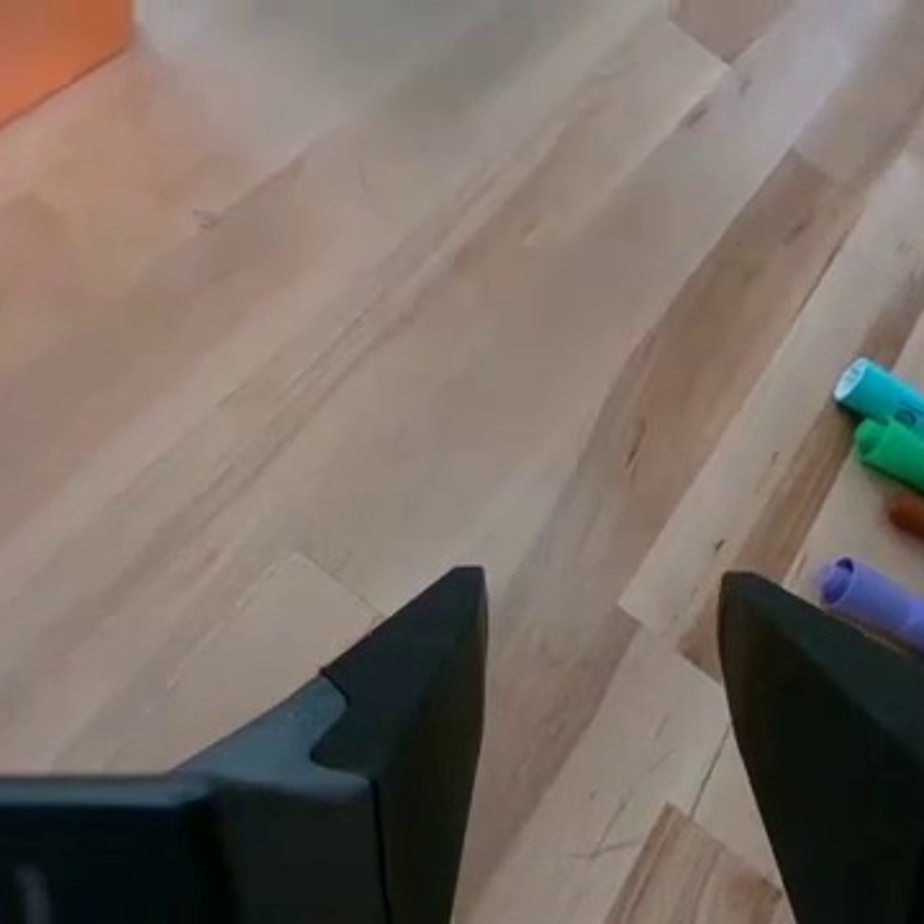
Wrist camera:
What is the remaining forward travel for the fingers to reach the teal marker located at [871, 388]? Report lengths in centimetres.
around 20.8 cm

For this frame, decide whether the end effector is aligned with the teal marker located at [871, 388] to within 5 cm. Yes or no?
no

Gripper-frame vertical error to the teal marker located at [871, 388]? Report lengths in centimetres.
2.2 cm down

